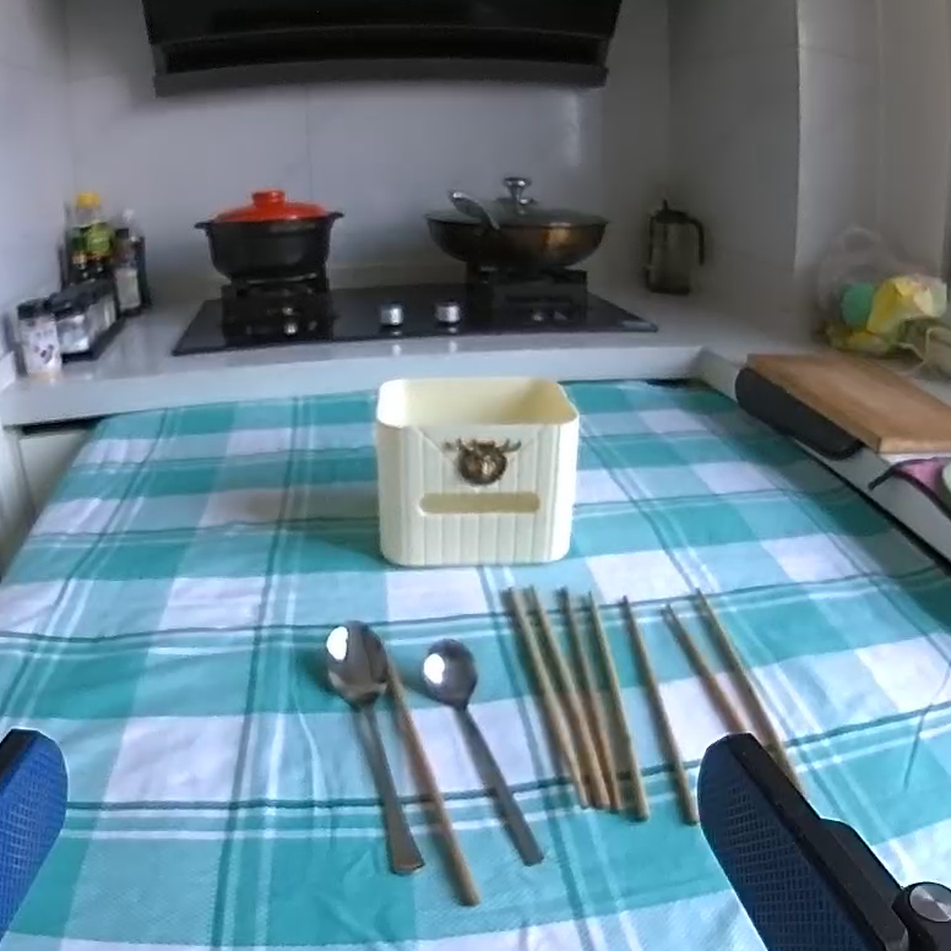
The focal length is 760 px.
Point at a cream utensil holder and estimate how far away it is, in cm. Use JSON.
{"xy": [476, 456], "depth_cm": 58.9}
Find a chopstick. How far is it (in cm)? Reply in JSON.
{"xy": [659, 710], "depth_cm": 46.1}
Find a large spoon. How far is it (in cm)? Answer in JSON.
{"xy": [447, 672], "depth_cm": 49.1}
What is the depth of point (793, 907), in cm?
7.7
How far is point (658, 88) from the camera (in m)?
1.38
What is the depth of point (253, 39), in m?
1.18
